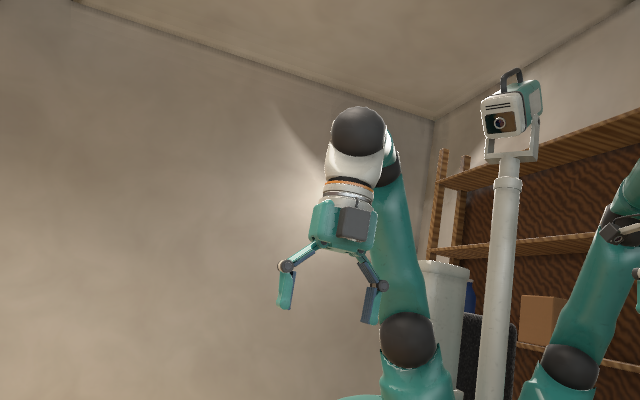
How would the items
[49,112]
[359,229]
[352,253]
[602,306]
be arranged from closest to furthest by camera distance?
[359,229] → [352,253] → [602,306] → [49,112]

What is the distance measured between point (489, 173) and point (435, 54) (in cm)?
84.3

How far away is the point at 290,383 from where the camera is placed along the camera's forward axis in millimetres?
2892

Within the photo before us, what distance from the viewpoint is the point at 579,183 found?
2016 millimetres

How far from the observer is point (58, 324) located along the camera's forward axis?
254.1 centimetres

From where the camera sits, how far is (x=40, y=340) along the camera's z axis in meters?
2.501

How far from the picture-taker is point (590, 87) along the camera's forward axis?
7.004 feet

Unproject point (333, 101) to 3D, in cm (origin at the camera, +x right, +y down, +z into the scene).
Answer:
(10.5, -76.5, 333.6)

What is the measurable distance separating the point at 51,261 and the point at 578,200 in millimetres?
2901

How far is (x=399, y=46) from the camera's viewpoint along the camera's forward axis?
8.818 feet

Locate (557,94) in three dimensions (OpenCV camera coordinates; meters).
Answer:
(1.292, -0.574, 2.336)

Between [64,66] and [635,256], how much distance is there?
10.323 feet

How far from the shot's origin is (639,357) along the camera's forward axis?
5.177ft

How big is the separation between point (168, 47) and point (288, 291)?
2967 mm

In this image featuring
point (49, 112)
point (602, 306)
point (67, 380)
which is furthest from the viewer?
point (49, 112)

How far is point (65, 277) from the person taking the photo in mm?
2591

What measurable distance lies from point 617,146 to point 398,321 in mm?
1604

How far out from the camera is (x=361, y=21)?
2.521 meters

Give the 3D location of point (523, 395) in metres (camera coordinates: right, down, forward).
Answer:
(0.428, 0.411, 0.903)

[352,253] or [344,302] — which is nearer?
[352,253]

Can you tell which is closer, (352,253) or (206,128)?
(352,253)

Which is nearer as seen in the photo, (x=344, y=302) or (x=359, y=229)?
(x=359, y=229)

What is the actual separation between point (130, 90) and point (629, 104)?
111.76 inches
